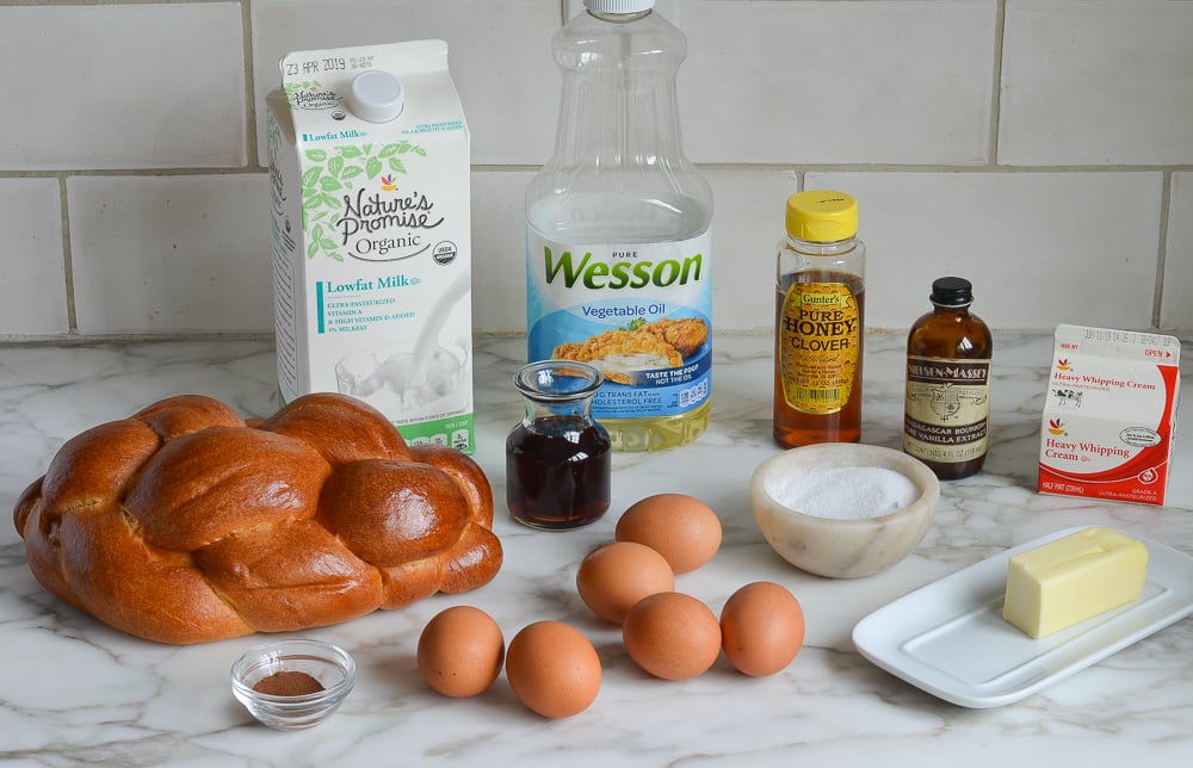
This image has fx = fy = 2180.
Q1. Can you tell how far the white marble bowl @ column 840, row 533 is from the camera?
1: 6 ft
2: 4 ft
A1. 2: 4 ft

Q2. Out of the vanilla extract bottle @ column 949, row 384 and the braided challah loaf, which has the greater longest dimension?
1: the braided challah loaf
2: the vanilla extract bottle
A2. 1: the braided challah loaf

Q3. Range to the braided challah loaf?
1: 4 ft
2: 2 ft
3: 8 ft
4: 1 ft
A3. 1: 4 ft

